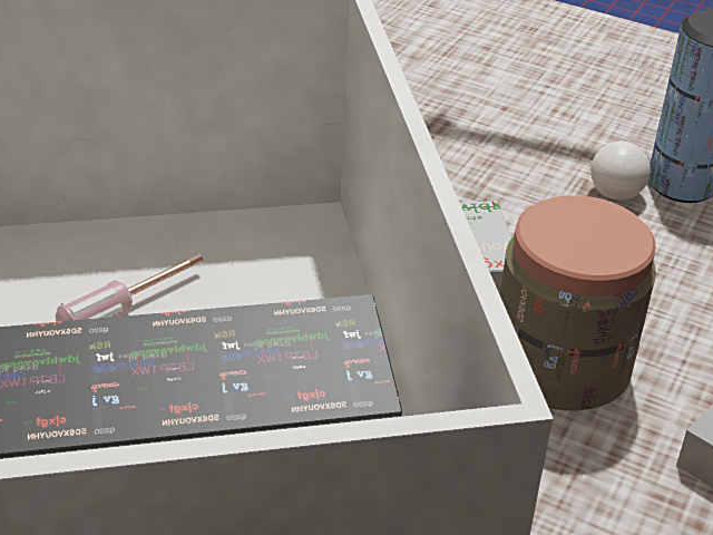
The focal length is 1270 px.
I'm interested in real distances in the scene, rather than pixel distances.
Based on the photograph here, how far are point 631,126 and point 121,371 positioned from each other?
59.7cm

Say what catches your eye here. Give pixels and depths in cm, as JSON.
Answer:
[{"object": "jar", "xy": [579, 297], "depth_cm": 69.6}, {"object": "can", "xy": [702, 104], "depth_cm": 87.4}]

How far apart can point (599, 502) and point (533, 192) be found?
11.78 inches

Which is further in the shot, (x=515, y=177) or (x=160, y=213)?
(x=515, y=177)

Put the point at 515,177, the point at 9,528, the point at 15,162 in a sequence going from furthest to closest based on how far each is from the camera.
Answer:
1. the point at 515,177
2. the point at 15,162
3. the point at 9,528

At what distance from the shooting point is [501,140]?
0.985 m

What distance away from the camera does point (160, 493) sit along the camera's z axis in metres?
0.487

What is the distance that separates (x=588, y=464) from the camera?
2.354 ft

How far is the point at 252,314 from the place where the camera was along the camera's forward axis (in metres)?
0.556

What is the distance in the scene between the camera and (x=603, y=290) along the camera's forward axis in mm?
691

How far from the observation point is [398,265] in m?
0.725

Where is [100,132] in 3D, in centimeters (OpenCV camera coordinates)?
(-16.8, -8.9, 83.3)

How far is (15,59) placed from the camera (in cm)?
79.0

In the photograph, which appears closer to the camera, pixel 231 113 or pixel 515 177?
pixel 231 113

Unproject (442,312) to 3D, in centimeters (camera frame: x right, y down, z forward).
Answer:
(4.3, 2.2, 62.9)

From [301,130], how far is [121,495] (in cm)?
42.1

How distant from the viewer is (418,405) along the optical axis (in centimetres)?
70.2

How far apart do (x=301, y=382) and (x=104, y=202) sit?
378 millimetres
